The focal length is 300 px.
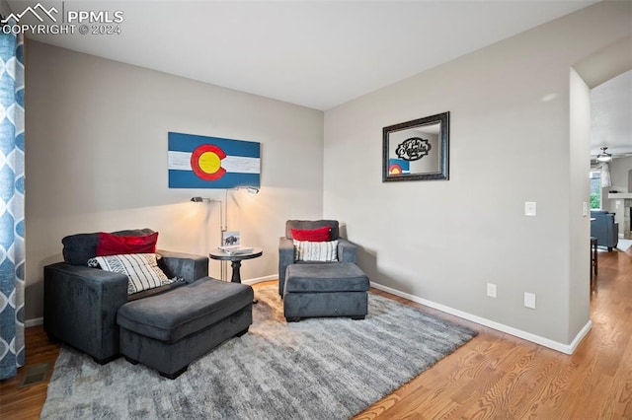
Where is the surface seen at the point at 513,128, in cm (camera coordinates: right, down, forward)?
(166, -68, 249)

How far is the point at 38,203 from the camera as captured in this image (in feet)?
8.57

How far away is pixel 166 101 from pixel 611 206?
1188 cm

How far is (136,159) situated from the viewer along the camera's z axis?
3.08 metres

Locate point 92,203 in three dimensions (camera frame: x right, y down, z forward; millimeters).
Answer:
(-2149, -62, 2855)

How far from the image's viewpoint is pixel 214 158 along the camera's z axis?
355 cm

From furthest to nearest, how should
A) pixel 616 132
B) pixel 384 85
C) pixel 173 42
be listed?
pixel 616 132
pixel 384 85
pixel 173 42

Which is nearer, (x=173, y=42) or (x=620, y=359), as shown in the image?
(x=620, y=359)

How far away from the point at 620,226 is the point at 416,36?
10.4m

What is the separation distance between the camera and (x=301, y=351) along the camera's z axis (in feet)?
7.29

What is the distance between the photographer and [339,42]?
8.54 ft

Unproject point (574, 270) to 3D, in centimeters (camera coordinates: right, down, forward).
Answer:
(200, 47, 230)

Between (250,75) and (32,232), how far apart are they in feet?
8.28

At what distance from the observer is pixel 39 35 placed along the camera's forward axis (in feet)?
8.28

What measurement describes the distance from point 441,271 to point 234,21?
294 cm

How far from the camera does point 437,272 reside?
122 inches

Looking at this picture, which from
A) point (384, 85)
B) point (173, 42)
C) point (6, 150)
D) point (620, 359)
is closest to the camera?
point (6, 150)

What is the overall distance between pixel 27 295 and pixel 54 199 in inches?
34.1

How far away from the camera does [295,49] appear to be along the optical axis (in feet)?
8.91

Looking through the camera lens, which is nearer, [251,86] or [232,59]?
[232,59]

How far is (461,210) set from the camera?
287 cm

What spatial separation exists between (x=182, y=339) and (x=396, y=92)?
3254 millimetres

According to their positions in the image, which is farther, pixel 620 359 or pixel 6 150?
pixel 620 359
